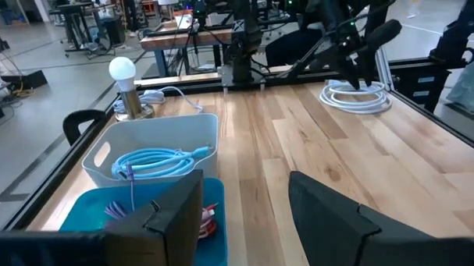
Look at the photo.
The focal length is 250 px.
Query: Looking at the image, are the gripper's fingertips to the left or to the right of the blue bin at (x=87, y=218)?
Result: right
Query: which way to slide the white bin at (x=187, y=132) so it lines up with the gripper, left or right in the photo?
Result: right
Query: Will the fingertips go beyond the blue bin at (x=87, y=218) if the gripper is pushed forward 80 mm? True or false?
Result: False.
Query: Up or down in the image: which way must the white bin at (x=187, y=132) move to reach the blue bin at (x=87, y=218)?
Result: down
